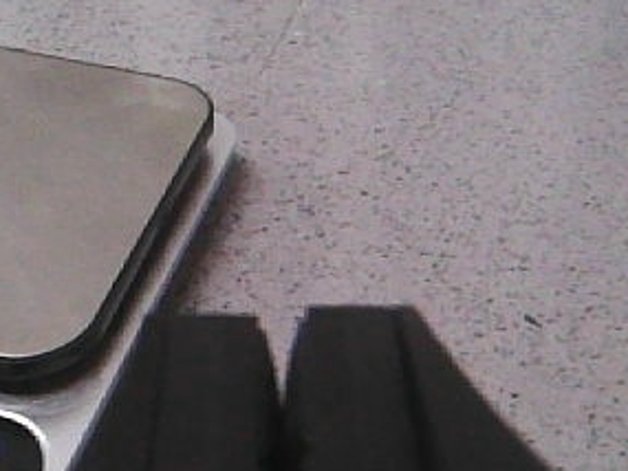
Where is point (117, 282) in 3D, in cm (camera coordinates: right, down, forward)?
(-5.5, 1.3, 30.6)

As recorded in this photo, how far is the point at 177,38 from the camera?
48.3 cm

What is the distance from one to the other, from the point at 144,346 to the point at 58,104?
280mm

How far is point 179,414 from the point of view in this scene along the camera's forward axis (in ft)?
0.304

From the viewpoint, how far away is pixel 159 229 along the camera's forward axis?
1.090ft

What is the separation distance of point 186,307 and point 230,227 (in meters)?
0.043

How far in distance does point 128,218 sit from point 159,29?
0.187m

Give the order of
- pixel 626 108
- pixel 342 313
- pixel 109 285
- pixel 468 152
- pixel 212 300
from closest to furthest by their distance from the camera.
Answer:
pixel 342 313 → pixel 109 285 → pixel 212 300 → pixel 468 152 → pixel 626 108

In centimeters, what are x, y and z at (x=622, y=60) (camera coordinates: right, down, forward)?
(14.0, -8.0, 49.5)

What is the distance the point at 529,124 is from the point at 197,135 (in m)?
0.156

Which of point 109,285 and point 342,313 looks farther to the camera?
point 109,285

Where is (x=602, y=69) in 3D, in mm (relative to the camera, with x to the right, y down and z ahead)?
(129, -75, 489)

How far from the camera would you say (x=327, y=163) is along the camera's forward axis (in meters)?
0.416

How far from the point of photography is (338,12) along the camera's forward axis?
0.514 m

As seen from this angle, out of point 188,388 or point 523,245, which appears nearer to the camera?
point 188,388

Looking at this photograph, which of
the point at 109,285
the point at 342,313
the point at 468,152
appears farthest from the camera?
the point at 468,152

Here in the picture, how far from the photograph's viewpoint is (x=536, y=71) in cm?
48.3

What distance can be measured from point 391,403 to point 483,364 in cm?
25.1

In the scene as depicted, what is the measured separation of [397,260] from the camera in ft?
1.234

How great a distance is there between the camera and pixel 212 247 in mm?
374

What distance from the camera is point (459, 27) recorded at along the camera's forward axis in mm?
509

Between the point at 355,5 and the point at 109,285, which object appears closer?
the point at 109,285
